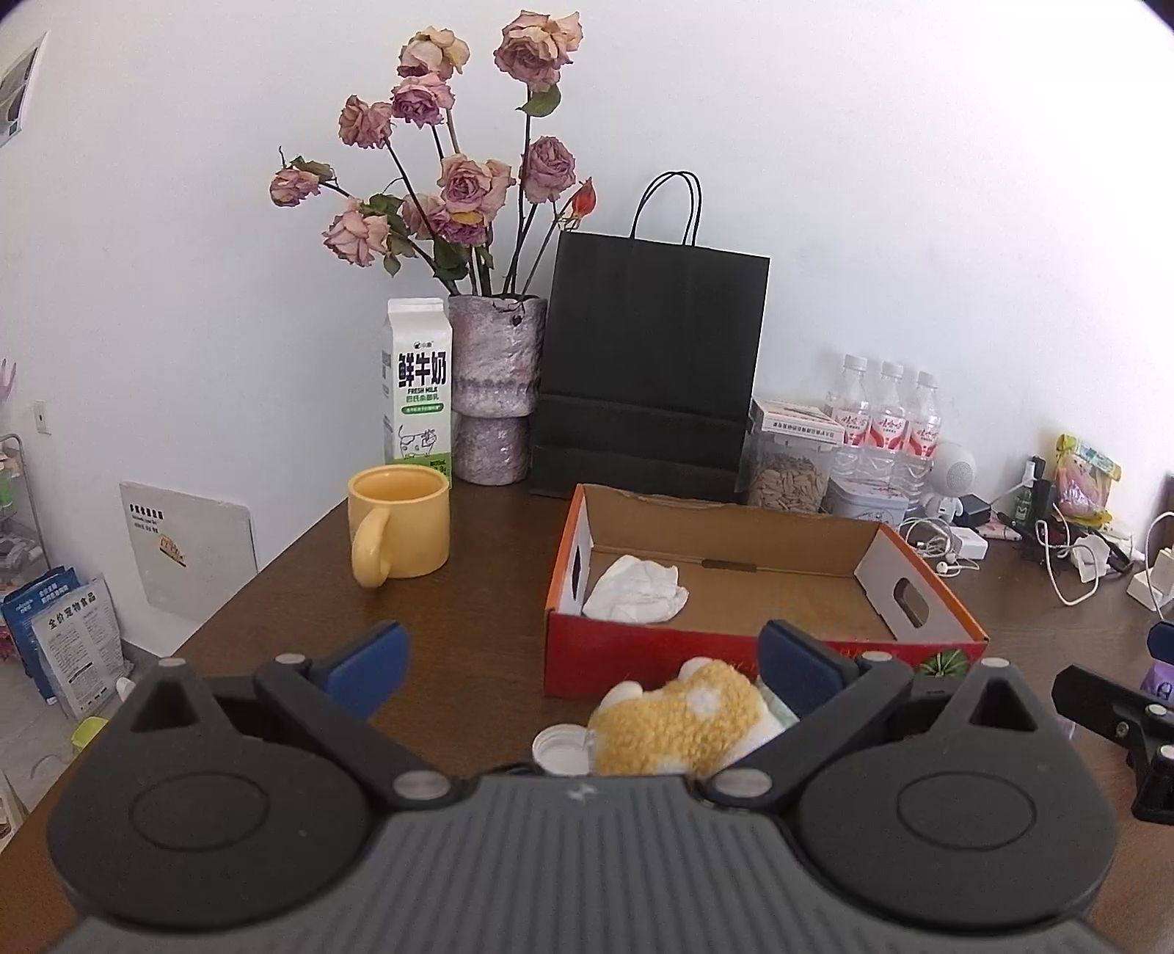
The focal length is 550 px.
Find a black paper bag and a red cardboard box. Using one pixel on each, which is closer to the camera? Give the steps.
Black paper bag: at (650, 352), depth ~ 63.2 cm
Red cardboard box: at (845, 581), depth ~ 54.2 cm
Comparison: 54.2 < 63.2
Answer: red cardboard box
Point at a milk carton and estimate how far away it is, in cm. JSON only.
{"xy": [417, 332], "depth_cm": 58.9}
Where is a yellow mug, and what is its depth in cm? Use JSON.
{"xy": [397, 505], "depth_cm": 44.5}
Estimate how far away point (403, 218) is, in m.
0.600
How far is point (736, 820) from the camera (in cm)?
5.2
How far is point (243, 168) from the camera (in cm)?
67.2
